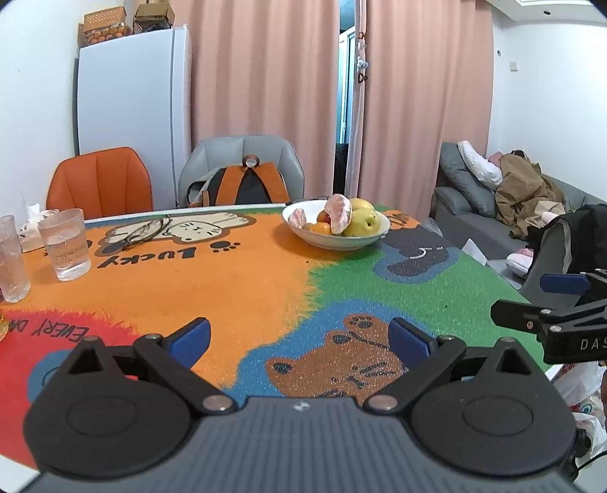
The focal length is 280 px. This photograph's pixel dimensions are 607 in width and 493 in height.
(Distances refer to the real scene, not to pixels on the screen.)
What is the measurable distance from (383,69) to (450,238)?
1313 mm

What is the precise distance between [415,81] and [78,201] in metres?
2.131

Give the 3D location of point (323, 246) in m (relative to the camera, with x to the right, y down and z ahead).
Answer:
(0.039, -0.012, 0.471)

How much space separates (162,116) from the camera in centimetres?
100.9

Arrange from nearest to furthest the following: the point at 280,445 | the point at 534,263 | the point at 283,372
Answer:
the point at 280,445, the point at 283,372, the point at 534,263

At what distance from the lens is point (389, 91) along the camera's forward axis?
1605 mm

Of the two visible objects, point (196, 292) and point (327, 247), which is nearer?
point (196, 292)

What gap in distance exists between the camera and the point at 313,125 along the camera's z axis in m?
1.635

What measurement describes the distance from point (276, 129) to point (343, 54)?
29.50 inches

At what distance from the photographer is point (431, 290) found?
0.375 m

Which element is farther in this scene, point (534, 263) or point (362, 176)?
point (362, 176)

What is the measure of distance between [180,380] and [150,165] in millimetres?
1255

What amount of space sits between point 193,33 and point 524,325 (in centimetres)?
185.0

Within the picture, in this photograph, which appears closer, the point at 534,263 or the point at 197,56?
the point at 534,263

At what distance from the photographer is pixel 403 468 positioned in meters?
0.036

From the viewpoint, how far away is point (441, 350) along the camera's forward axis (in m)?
0.082

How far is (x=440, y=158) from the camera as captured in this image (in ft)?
6.603

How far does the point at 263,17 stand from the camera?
124.5 centimetres

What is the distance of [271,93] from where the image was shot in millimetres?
1489

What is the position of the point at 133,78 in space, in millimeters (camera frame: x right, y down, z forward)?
(-716, -749, 880)

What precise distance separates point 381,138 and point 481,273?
157.6cm

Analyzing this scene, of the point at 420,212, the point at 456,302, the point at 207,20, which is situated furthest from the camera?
the point at 420,212

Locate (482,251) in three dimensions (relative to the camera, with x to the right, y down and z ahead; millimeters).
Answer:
(1215, -11, 1598)
